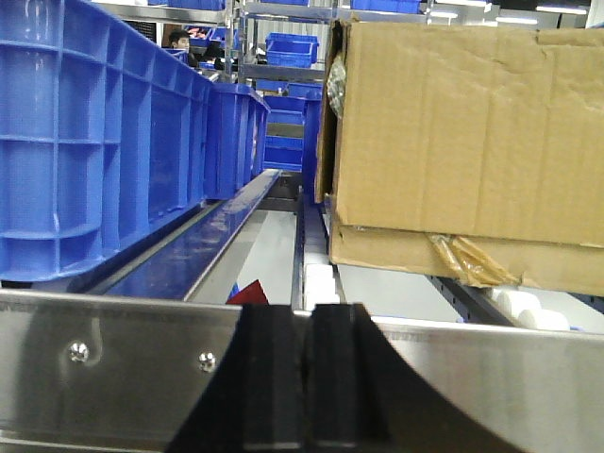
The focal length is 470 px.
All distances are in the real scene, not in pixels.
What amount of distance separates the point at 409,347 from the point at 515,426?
0.060m

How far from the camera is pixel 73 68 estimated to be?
266 millimetres

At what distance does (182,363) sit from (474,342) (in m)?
0.138

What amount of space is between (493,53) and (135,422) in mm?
326

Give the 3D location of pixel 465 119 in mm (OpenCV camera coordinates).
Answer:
(121, -69, 348)

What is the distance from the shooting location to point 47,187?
26.7cm

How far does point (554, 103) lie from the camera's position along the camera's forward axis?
33.9 cm

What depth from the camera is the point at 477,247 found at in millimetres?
357

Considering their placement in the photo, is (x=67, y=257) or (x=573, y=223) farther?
(x=573, y=223)

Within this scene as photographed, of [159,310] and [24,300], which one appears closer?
[24,300]

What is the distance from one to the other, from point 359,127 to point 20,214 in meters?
0.231

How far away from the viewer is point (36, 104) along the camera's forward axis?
0.256m

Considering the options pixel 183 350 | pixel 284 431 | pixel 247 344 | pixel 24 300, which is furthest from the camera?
pixel 183 350

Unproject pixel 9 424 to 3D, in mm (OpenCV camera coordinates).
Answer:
(-131, 95, 211)

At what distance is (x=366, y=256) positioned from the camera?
37.8 centimetres

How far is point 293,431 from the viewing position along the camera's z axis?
0.241ft

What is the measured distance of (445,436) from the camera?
0.067m

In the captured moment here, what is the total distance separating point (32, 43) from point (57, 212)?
0.092m

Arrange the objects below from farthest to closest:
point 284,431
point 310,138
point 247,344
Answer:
1. point 310,138
2. point 247,344
3. point 284,431

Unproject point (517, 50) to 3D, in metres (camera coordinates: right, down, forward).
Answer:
(0.155, -0.116, 0.339)

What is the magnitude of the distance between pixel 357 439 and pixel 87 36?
0.274m

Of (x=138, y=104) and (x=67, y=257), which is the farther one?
(x=138, y=104)

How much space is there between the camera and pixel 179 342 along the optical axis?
220mm
